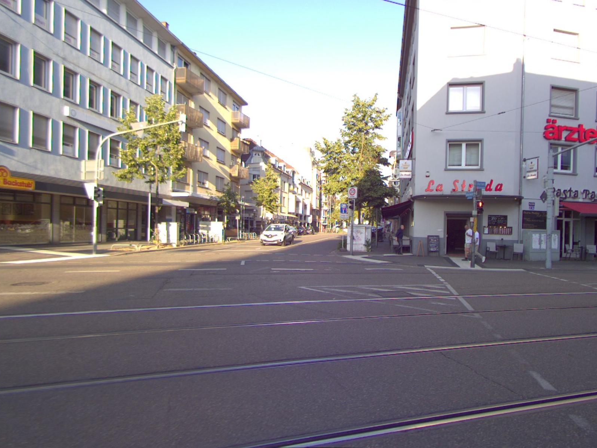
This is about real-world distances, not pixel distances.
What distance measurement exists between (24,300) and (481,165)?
2045cm

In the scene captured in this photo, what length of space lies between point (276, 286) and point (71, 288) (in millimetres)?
4369

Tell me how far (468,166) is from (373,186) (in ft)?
20.1

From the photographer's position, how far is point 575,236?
20.6 meters

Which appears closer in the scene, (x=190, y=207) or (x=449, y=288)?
(x=449, y=288)

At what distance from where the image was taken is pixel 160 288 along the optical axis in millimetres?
8229

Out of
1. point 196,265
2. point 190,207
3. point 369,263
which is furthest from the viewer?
point 190,207

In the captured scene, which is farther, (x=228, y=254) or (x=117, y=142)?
(x=117, y=142)

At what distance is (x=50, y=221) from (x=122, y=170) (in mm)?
4605

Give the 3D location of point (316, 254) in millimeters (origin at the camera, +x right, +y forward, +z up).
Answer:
(941, 18698, -1486)

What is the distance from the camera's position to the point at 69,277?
9.62 meters

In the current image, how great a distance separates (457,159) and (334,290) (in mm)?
15761

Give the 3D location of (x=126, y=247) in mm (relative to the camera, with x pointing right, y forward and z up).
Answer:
(-9584, 21173, -1262)

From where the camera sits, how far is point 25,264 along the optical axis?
12543 mm

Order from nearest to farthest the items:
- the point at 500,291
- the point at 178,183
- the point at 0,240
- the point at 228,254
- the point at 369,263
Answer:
the point at 500,291
the point at 369,263
the point at 228,254
the point at 0,240
the point at 178,183

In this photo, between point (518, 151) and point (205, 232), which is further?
point (205, 232)

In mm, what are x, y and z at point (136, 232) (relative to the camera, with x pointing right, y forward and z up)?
(-12047, 28133, -625)

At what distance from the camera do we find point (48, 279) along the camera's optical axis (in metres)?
9.40

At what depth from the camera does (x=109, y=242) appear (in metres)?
23.6

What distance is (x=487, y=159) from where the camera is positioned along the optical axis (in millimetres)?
19832

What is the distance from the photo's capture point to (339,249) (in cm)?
2181

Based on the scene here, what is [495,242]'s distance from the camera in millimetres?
19729

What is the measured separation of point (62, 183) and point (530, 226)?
87.3ft
